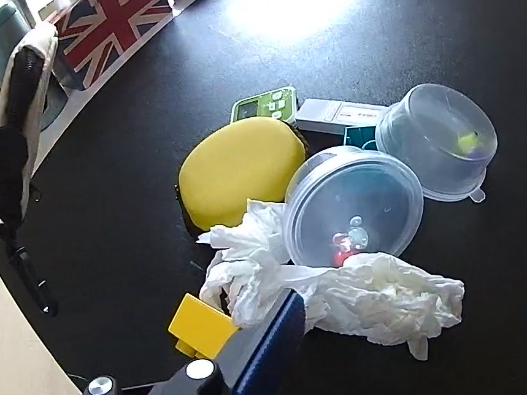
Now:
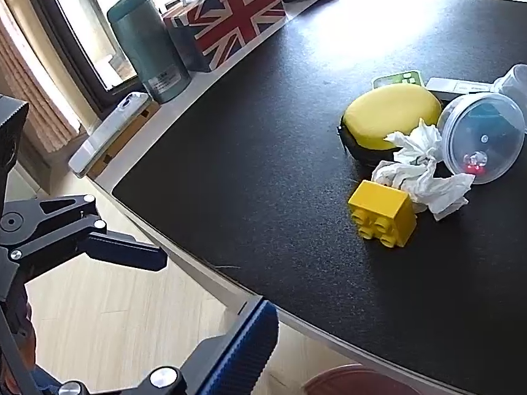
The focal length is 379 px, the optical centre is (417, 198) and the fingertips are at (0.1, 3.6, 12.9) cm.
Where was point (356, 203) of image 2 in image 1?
[176, 333]
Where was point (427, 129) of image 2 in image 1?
[261, 214]
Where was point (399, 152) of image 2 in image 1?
[226, 252]
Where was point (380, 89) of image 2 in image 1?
[234, 126]
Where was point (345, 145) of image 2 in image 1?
[184, 217]
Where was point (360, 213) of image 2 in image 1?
[182, 347]
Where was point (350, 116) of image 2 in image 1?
[184, 175]
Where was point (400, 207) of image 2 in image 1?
[226, 342]
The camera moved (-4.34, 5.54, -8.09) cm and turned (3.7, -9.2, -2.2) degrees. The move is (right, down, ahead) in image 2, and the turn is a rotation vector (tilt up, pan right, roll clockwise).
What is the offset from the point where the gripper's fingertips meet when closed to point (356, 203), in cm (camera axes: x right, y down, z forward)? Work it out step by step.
Match in image 1: (176, 333)
Lens distortion: too large to triangulate
Depth by eye: about 21.5 cm
Right of the camera = (x - centre x) * depth / focal length = (356 - 417) * 21.5 / 379 = -3.5 cm
Down from the camera = (y - centre y) * depth / focal length = (203 - 198) * 21.5 / 379 = 0.3 cm
From the fingertips = (right, down, depth) - fingertips = (-3.5, 0.3, 21.5) - (0.1, 3.6, 12.9) = (-3.6, -3.3, 8.6) cm
Between the fingers? no
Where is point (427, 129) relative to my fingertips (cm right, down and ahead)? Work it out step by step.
Match in image 1: (261, 214)
Lens distortion: small
Corrected for the turn = (261, 214) rotated by (-3.7, 9.2, 2.2) degrees = (327, 233)
Parallax in y = 233 - 129 = 104 px
Pixels from centre = 233 - 198 = 35 px
Depth = (focal length * move down - pixels from centre * move ahead) / parallax = (379 * 5.54 - 35 * (-8.09)) / 104 = (2099.66 - (-283.15)) / 104 = 2382.81 / 104 = 22.9 cm
Right of the camera = (x - centre x) * depth / focal length = (427 - 417) * 22.9 / 379 = 0.6 cm
Down from the camera = (y - centre y) * depth / focal length = (129 - 198) * 22.9 / 379 = -4.2 cm
From the fingertips = (right, down, depth) - fingertips = (0.6, -4.2, 22.9) - (0.1, 3.6, 12.9) = (0.5, -7.8, 10.0) cm
Between the fingers? no
